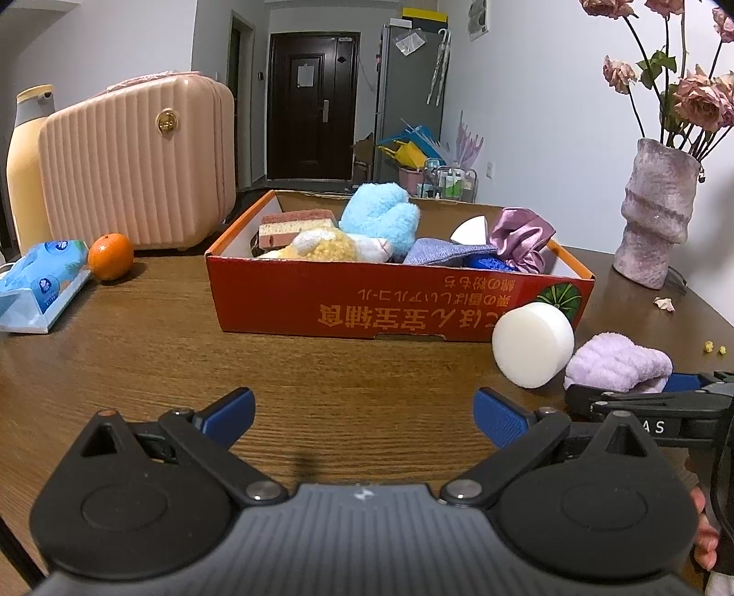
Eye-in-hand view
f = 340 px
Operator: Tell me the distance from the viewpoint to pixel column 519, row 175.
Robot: around 52.5 in
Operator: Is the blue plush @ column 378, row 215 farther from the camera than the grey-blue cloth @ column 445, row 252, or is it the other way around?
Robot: the blue plush
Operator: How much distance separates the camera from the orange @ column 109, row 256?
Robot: around 12.6 in
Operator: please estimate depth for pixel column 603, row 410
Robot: around 6.1 in
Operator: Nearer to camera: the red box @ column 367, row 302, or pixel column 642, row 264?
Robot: the red box @ column 367, row 302
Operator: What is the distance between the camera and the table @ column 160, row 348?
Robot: around 9.8 in
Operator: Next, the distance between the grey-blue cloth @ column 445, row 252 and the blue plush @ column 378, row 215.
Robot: around 3.5 in
